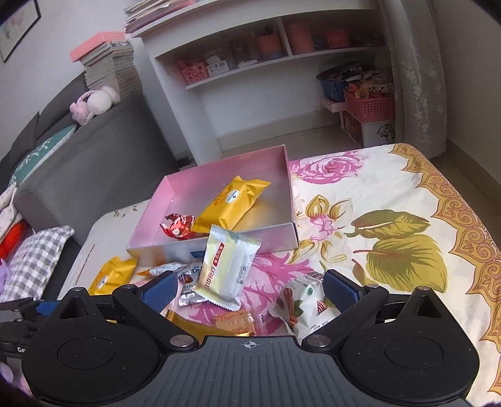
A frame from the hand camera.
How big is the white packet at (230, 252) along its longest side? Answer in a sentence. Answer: The maximum extent of the white packet at (230, 252) is roughly 87 millimeters.
